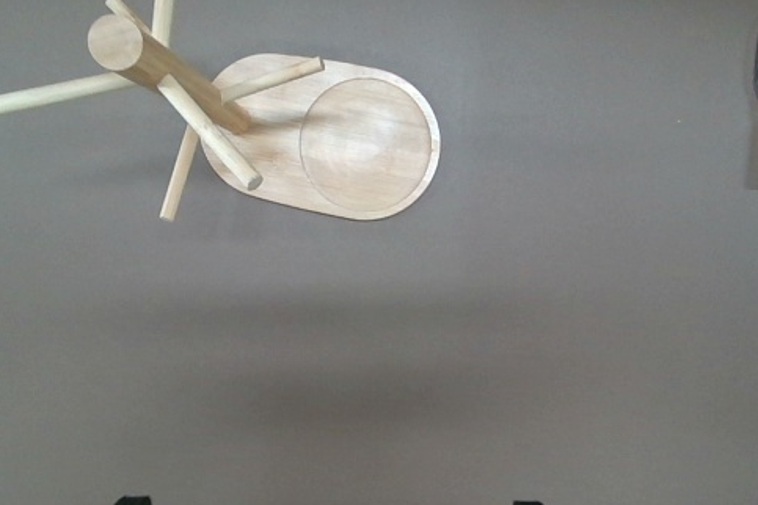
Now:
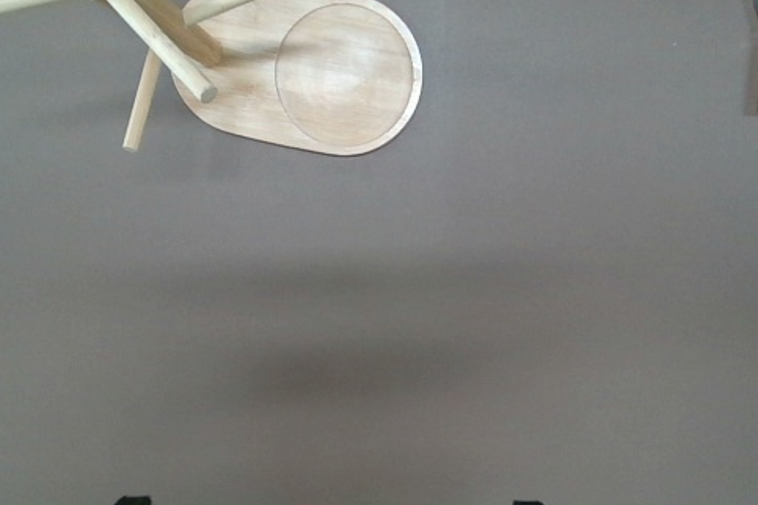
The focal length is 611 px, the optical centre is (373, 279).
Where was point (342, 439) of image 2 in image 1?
[354, 497]
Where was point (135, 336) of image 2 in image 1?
[153, 390]
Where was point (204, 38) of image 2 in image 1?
[237, 111]
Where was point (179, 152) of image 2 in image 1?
[204, 214]
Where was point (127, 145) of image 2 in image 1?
[164, 215]
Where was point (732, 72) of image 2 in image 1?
[734, 148]
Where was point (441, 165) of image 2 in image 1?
[456, 231]
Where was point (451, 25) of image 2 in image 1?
[468, 100]
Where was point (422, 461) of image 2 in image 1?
out of view
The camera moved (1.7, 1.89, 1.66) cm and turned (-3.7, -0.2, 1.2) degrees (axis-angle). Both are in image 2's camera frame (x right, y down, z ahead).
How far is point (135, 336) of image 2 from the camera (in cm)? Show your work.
Match in image 1: (153, 390)
Lens distortion: small
Corrected for the turn = (153, 390) rotated by (3.7, 0.2, -1.2) degrees = (159, 354)
Disparity in x = 159 − 135 = 24 px
Pixels from centre = 159 − 373 = -214 px
Depth = (focal length × move right − pixels from centre × move ahead) ÷ disparity = (611 × 1.7 − (-214) × 1.66) ÷ 24 = (1038.7 − (-355.24)) ÷ 24 = 1393.94 ÷ 24 = 58.1 cm
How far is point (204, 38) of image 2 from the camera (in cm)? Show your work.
Match in image 1: (237, 111)
Lens distortion: small
Corrected for the turn = (237, 111) rotated by (3.7, 0.2, -1.2) degrees = (233, 71)
Disparity in y = 71 − 38 = 33 px
Pixels from centre = 71 − 279 = -208 px
Depth = (focal length × move down − pixels from centre × move ahead) ÷ disparity = (611 × 1.89 − (-208) × 1.66) ÷ 33 = (1154.79 − (-345.28)) ÷ 33 = 1500.07 ÷ 33 = 45.5 cm
